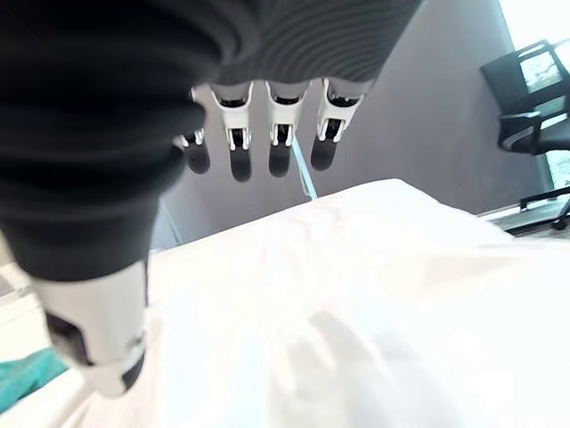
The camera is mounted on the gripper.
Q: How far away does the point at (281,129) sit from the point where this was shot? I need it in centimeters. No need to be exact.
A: 18 cm.
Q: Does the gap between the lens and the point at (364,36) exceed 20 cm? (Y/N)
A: N.
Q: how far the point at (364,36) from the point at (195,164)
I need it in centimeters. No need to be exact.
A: 15 cm.
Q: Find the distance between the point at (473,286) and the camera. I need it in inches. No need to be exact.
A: 8 in.
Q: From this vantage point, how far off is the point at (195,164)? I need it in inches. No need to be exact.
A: 8 in.
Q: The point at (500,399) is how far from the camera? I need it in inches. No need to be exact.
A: 5 in.
